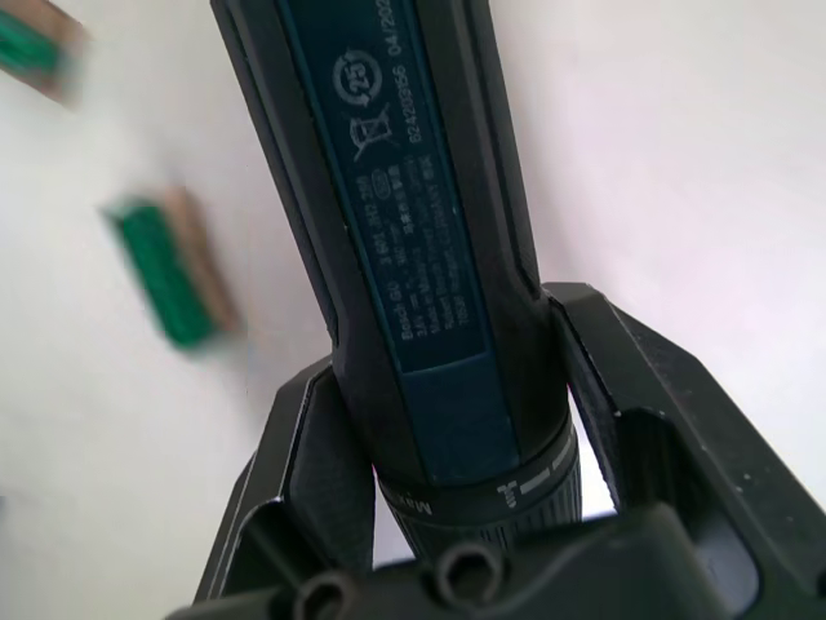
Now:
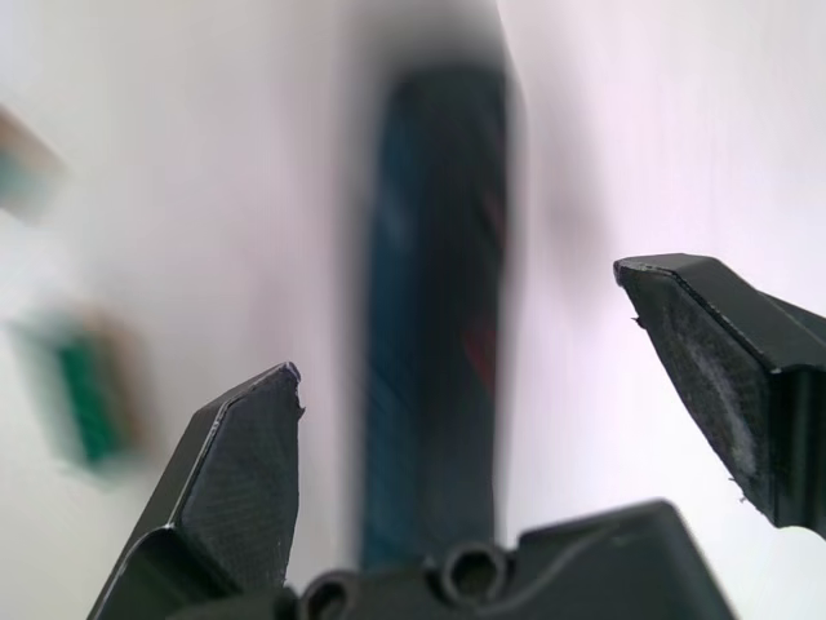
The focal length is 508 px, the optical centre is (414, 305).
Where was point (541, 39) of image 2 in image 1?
out of view
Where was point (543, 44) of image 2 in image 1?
out of view
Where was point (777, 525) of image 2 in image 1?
on the gripper
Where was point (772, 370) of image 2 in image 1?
on the gripper
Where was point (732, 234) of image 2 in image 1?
out of view
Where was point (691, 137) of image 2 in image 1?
out of view
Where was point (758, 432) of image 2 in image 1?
on the gripper
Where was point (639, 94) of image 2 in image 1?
out of view
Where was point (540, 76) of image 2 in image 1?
out of view
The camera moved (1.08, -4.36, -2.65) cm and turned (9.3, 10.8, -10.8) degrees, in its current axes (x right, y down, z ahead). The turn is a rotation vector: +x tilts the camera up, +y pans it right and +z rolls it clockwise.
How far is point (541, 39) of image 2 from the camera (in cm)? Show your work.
Same point in image 1: out of view, so can't triangulate
Depth by eye ≈ 14.5 cm
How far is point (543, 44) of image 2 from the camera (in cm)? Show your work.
Same point in image 1: out of view, so can't triangulate
Depth by eye ≈ 14.5 cm
